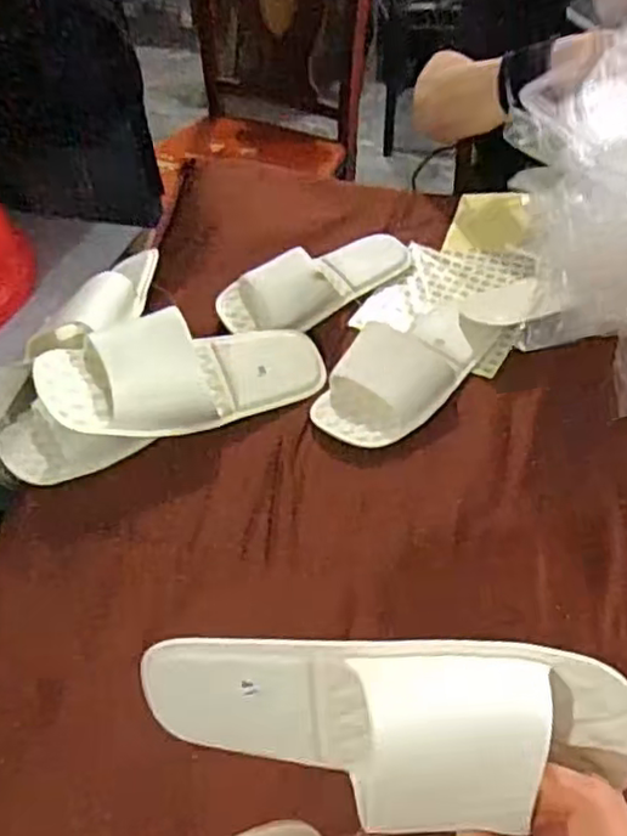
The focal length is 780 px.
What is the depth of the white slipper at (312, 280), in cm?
85.8
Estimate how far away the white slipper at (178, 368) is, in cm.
74.7
